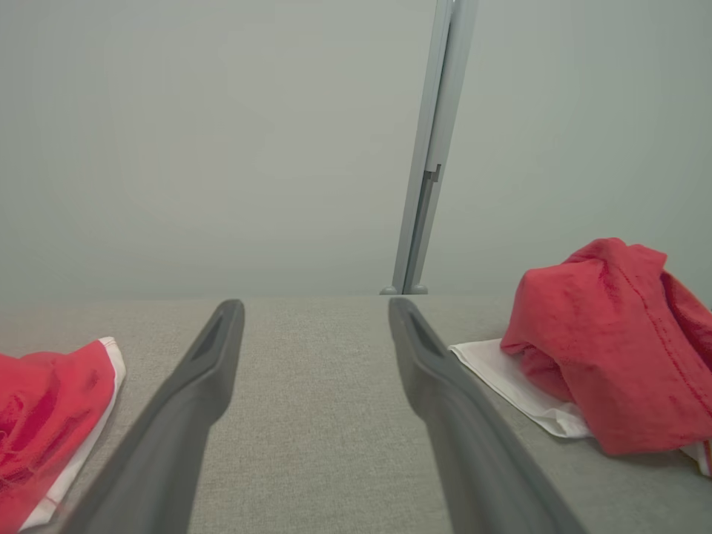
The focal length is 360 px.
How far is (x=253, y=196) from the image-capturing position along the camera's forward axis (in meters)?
0.64

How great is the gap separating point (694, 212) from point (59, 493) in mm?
1232

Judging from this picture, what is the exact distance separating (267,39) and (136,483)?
63.9 centimetres

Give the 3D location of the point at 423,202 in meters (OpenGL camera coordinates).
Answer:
(0.132, 0.127, -0.748)

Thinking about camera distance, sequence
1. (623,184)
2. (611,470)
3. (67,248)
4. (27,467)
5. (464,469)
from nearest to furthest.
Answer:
(464,469)
(27,467)
(611,470)
(67,248)
(623,184)

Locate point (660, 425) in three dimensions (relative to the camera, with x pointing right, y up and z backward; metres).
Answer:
(0.195, -0.102, -0.239)

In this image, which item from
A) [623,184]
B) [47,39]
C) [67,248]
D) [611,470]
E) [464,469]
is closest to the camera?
[464,469]

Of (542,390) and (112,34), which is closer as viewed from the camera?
(542,390)

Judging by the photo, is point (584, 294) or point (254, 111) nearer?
point (584, 294)

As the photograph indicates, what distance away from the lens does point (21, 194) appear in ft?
1.75

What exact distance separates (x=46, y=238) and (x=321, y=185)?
48.3 cm

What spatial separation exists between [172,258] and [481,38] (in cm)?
66.3

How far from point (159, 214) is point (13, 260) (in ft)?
0.87

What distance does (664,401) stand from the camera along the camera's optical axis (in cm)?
24.1

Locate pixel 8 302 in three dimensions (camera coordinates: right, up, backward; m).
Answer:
(-0.627, -0.062, -0.587)

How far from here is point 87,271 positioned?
1.994ft

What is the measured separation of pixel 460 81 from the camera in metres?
0.67

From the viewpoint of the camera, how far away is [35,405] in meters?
0.19

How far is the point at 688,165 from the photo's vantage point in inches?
33.31

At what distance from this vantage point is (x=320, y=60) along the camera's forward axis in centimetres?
58.9

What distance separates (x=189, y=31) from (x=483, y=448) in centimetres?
65.0

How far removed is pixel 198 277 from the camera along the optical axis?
67.0 centimetres

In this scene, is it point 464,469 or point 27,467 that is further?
point 27,467
